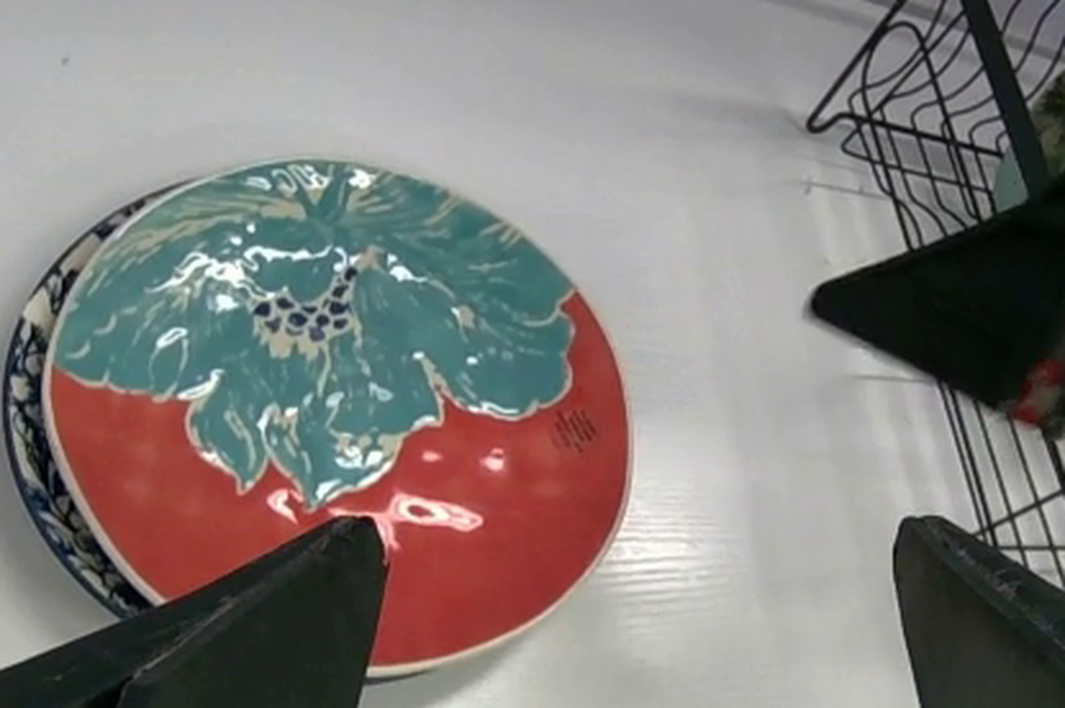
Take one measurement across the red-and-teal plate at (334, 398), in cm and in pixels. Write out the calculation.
True size ≈ 21.6 cm
Edges: (16, 328), (627, 490)
Size in pixels = √((627 - 16)² + (490 - 328)²) = 632 px
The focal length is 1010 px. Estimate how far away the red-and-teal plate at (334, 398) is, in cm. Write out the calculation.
Distance from the camera = focal length · true size / size in pixels = 1010 · 21.6 / 632 = 34.5 cm
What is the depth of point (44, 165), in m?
0.38
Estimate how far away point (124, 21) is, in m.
0.42
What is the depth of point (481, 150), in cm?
48.6
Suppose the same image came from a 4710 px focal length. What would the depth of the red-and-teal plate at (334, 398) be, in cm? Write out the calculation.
Distance from the camera = focal length · true size / size in pixels = 4710 · 21.6 / 632 = 161.0 cm
